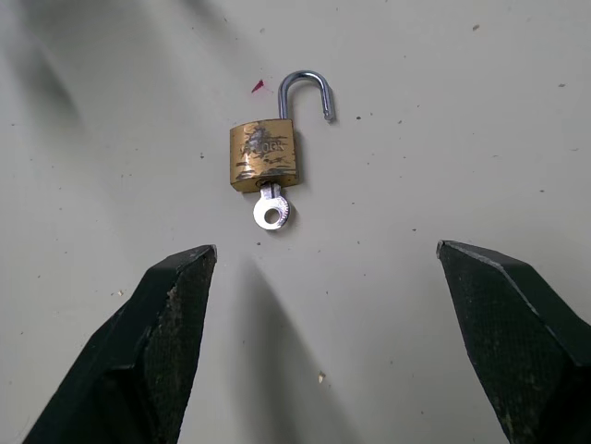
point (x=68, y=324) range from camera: 0.125 m
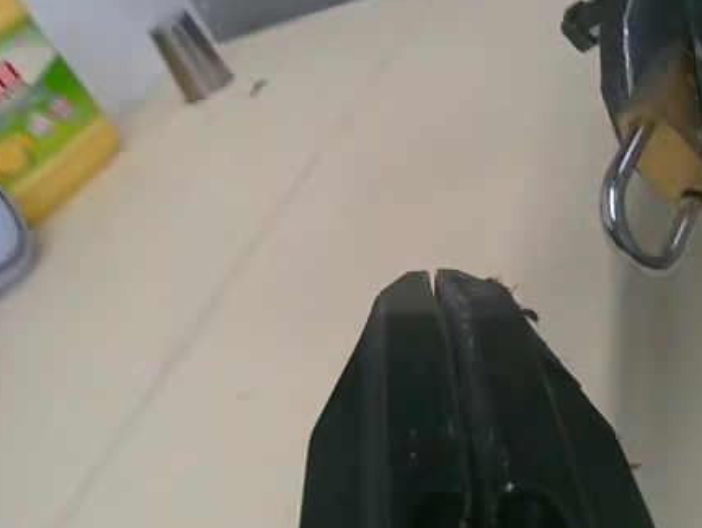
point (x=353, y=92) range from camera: 0.462 m
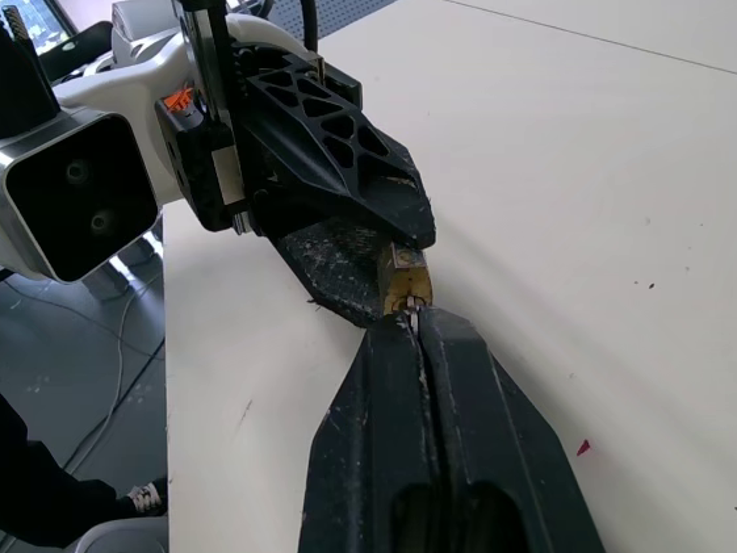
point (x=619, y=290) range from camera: 0.201 m
